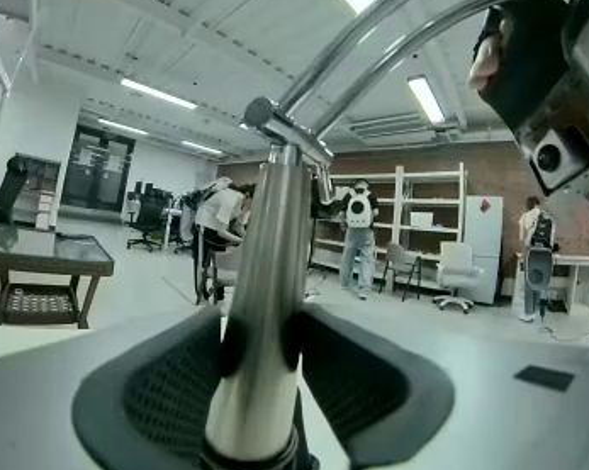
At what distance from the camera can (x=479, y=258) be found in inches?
131.97

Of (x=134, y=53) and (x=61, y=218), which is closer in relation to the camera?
(x=134, y=53)

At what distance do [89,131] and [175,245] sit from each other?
279.8cm

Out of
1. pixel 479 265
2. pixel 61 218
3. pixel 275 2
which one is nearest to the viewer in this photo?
pixel 275 2

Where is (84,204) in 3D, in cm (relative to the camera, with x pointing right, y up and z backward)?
(-395.7, 39.8, -389.2)

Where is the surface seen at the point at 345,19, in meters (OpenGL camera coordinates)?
(0.565, 2.003, -1.898)

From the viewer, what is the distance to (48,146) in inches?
118.18

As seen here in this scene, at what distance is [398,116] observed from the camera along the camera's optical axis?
3907mm

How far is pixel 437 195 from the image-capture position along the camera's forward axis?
4.204 metres

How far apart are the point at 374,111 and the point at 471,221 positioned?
224.6cm

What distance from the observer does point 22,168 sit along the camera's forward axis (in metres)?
1.597

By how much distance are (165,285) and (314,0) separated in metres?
3.213

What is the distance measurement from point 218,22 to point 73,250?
252.4 cm

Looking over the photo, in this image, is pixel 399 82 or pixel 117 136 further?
pixel 117 136

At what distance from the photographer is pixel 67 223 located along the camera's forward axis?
3914 millimetres

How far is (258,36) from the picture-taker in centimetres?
221.3

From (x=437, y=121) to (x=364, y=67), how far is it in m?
1.294

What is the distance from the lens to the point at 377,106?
365.7 cm

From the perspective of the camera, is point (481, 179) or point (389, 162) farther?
point (389, 162)

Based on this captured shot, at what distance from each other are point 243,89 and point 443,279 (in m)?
3.922

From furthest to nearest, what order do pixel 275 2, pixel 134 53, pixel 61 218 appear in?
pixel 61 218, pixel 134 53, pixel 275 2

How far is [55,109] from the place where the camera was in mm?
2896

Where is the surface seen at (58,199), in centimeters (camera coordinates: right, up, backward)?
(-425.8, 43.0, -350.1)
